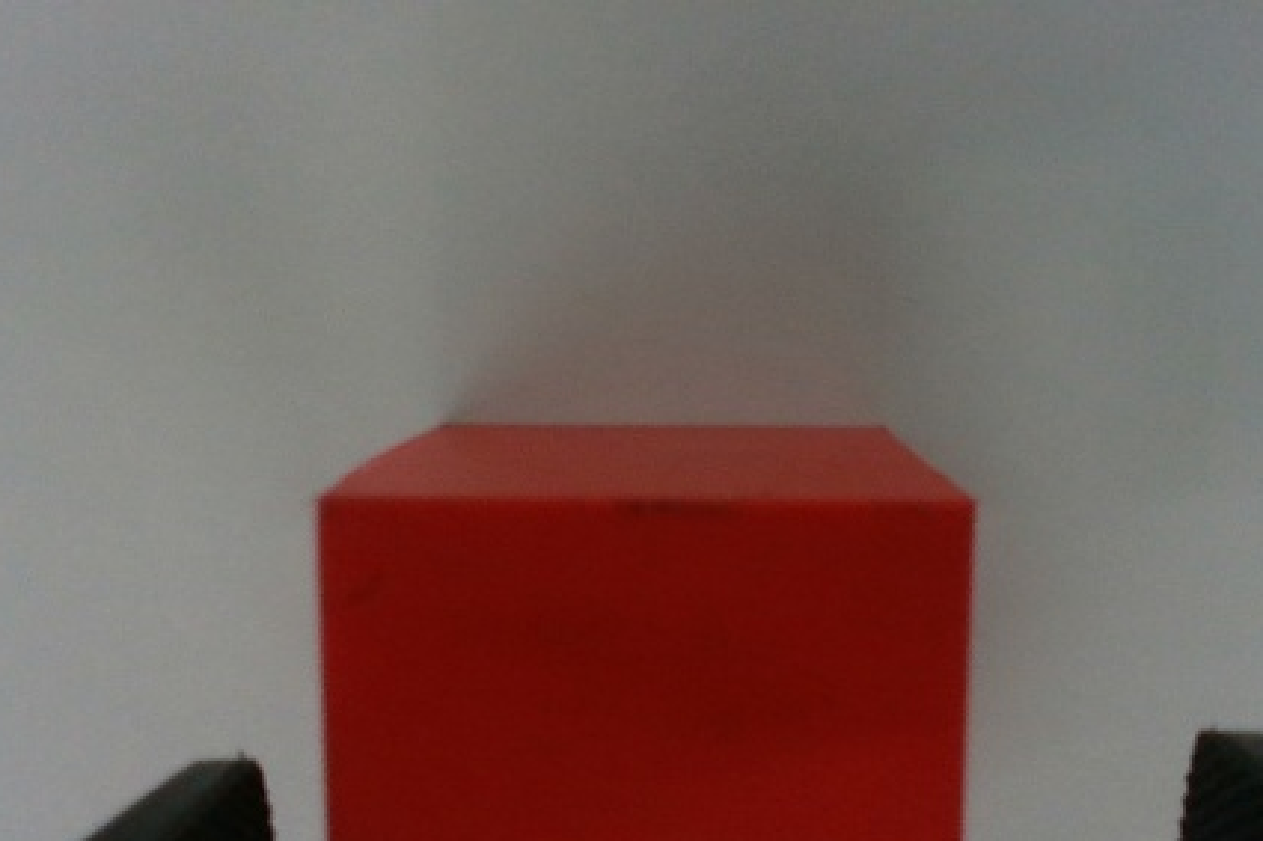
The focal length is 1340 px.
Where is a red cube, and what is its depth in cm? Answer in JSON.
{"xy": [652, 607], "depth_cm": 9.8}
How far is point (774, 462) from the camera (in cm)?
11.9
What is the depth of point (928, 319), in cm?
15.0
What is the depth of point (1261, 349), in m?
0.150
